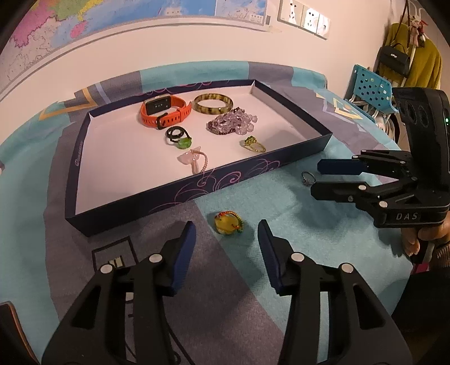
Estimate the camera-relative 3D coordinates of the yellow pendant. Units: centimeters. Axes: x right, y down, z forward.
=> [0.1, 3.2, 12.8]
